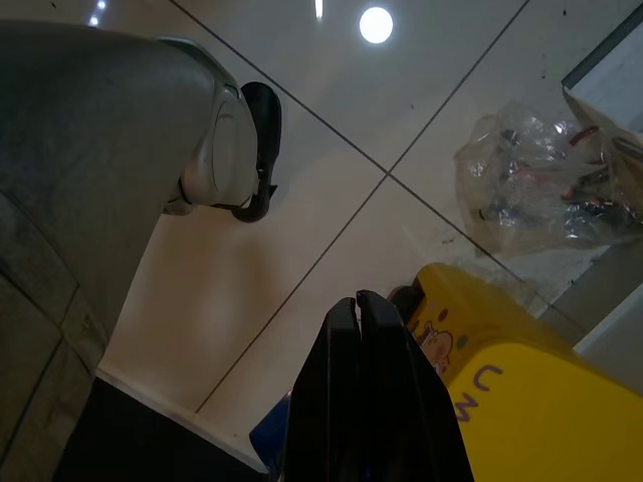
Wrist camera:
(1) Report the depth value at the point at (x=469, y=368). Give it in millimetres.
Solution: 393 millimetres
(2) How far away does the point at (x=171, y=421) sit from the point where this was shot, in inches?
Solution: 28.5 inches
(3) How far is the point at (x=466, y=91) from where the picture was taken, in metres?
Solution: 0.583 metres
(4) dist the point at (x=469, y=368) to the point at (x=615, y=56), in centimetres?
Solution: 48.6 centimetres
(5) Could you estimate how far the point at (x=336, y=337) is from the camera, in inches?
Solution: 3.3 inches
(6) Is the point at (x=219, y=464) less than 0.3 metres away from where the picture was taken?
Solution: No
